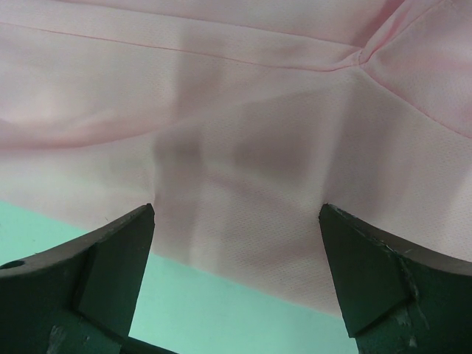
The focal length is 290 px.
In which direction and by how much should the end effector translate sideways to align with the pink cloth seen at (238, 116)? Roughly is fine. 2 mm to the right
